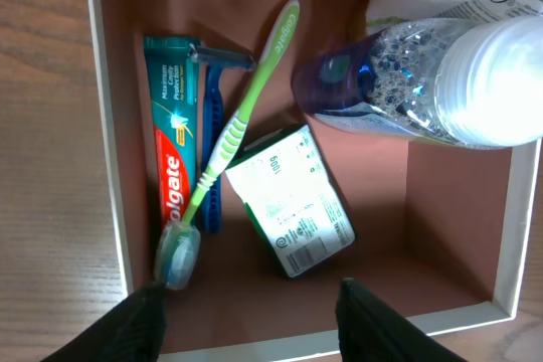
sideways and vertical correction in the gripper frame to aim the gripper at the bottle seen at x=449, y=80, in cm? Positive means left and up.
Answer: -7.1, 5.5
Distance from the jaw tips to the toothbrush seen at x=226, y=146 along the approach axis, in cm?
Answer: 10.5
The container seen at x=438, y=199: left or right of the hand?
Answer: right
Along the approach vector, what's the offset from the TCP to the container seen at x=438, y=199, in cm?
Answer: 11.3
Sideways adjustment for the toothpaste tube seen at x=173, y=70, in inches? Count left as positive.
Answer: 1.6
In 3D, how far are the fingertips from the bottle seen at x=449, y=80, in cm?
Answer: 9.9
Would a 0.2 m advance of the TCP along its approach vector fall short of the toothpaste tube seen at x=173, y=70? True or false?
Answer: False
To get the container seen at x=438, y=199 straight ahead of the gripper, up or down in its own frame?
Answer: down
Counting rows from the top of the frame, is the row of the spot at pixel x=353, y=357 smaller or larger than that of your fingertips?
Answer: Larger
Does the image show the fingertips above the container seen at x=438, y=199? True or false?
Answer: False
